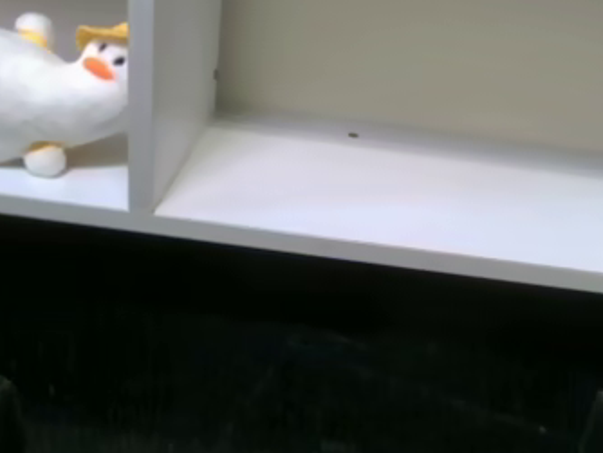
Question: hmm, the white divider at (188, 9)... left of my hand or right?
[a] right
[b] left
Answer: [b]

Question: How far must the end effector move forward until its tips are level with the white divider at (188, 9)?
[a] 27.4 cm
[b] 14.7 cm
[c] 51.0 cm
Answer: [a]

